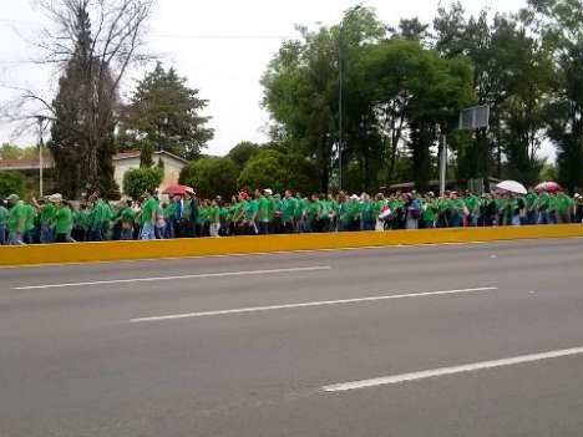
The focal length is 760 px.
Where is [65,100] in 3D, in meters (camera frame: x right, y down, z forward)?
(-13.80, -7.22, 46.46)

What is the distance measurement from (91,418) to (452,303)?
608 centimetres

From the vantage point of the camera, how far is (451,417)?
204 inches

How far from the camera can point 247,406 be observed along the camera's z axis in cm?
541

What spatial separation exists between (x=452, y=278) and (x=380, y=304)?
3.46 metres

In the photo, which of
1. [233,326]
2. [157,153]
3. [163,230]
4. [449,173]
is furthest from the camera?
[157,153]

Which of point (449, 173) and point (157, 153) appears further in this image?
point (157, 153)

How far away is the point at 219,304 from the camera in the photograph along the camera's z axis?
10.0 m

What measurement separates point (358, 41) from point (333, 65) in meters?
5.96

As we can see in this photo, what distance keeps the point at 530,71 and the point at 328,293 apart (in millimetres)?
47643

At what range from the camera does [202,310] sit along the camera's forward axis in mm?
9504

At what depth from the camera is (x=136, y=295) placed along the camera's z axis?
1098cm

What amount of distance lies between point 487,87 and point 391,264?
42.4 m

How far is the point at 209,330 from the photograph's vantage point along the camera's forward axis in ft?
26.7

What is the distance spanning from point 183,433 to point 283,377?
148cm

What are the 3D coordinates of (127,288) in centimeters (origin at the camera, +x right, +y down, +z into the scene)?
(-256, 109, 1189)

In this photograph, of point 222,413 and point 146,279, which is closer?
point 222,413

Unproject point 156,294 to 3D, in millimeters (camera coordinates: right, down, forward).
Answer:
(-1971, 1108, 11103)

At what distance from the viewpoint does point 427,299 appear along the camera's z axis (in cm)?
1043

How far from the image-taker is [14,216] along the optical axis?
58.1 feet

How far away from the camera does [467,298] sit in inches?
415

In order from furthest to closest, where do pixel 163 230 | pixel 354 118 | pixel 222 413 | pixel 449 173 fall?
pixel 449 173 > pixel 354 118 > pixel 163 230 > pixel 222 413
